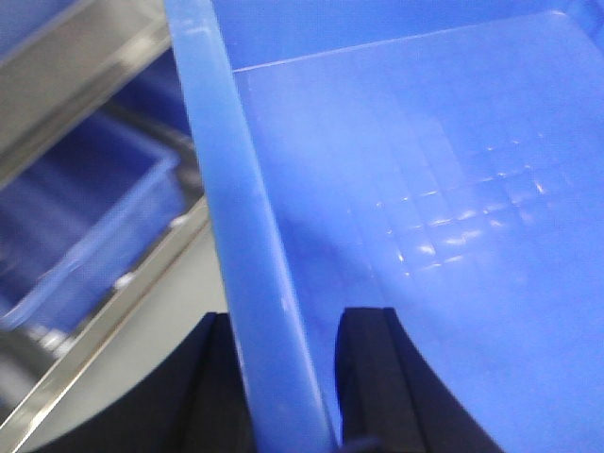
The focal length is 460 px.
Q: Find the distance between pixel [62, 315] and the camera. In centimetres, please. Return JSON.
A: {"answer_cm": 78.6}
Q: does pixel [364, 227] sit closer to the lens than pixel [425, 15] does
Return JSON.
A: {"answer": true}
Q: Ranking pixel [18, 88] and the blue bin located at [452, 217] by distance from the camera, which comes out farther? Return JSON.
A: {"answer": "pixel [18, 88]"}
